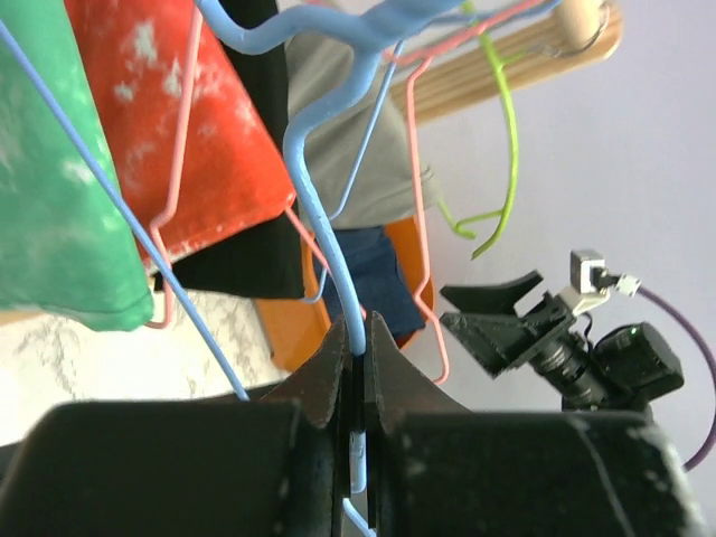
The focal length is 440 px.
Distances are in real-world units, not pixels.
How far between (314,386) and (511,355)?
0.40 meters

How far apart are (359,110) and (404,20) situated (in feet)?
1.13

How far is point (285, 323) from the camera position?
71.1 cm

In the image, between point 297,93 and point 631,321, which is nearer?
point 297,93

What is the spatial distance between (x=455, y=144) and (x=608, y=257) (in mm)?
394

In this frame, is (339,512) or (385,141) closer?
(339,512)

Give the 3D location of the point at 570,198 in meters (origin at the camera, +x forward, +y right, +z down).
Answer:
(0.834, 0.393, -0.138)

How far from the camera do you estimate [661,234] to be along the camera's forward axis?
74.9cm

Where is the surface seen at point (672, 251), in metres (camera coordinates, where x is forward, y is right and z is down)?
(0.739, 0.526, -0.033)

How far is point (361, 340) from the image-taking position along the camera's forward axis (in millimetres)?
115

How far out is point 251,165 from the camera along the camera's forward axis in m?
0.29

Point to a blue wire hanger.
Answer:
(319, 224)

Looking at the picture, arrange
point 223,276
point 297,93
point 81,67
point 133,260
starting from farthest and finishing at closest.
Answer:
point 297,93, point 223,276, point 133,260, point 81,67

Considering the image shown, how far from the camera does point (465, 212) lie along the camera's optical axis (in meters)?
0.95

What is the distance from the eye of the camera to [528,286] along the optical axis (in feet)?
1.73

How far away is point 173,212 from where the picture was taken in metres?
0.31

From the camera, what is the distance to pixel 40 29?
19.5cm

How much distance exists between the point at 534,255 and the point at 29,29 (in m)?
0.83
